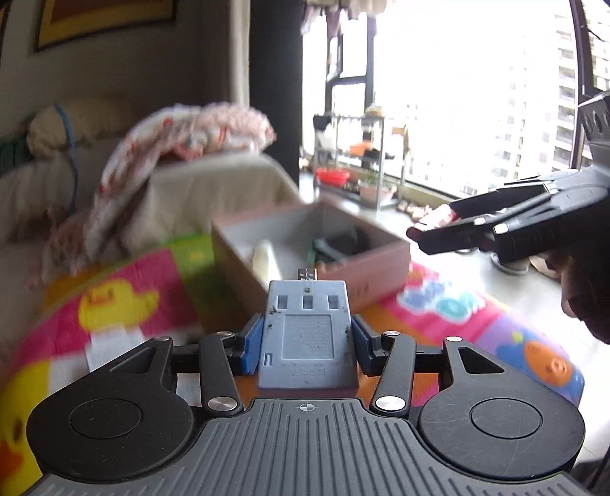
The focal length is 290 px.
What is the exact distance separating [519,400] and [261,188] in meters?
0.529

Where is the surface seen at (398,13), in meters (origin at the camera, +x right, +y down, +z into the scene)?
(0.850, -2.184, 1.838)

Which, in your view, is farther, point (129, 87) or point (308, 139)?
point (308, 139)

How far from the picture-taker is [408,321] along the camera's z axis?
0.304 metres

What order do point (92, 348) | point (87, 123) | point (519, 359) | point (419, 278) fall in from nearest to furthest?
point (92, 348) < point (519, 359) < point (419, 278) < point (87, 123)

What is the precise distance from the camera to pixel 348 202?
2.501 m

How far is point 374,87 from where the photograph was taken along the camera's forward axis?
2425 millimetres

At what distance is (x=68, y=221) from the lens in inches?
21.90

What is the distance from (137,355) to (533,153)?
247.9 cm

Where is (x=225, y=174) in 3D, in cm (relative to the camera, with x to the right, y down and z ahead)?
(-14.5, -13.9, 49.0)

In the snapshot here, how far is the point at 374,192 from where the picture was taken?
7.533 feet

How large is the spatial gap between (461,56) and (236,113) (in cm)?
230.9

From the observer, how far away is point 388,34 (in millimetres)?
2062

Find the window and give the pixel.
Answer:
[466, 95]

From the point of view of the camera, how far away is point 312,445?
0.048 metres

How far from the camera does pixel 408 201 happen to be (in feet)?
7.748

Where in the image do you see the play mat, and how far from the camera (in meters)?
(126, 301), 0.317 meters

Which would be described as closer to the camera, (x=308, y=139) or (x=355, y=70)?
(x=355, y=70)

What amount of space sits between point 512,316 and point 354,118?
2430mm
